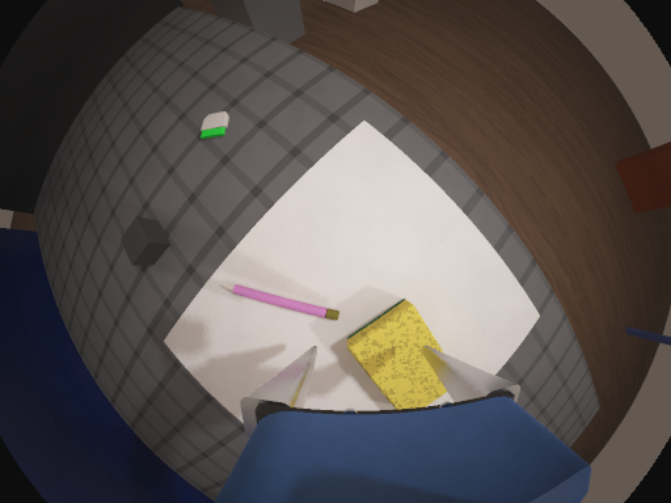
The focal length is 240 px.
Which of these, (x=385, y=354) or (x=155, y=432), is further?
(x=155, y=432)

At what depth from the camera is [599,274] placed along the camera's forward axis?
3.093 feet

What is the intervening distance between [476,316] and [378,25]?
1.735 m

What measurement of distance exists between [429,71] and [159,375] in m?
1.609

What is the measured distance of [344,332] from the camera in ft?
0.678

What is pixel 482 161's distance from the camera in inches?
38.91

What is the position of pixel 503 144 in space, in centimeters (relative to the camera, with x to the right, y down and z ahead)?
(92.4, -58.6, 98.7)

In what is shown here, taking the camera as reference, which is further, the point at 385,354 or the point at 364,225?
the point at 364,225

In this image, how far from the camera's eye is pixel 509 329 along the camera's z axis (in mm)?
202

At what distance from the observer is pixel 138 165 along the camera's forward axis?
0.721 feet

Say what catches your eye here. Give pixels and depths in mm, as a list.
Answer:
- sponge (399,356): 179 mm
- pen (283,301): 200 mm
- plug (214,125): 209 mm
- cube (144,241): 180 mm

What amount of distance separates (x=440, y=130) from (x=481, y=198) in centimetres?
103.2

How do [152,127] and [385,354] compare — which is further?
[152,127]

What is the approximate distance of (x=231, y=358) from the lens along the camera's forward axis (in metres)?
0.209

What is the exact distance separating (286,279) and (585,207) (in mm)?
1928

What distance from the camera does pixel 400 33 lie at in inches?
40.16

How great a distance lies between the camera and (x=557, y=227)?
3.169 feet

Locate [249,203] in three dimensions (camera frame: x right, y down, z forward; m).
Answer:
(-0.082, -0.045, 0.214)
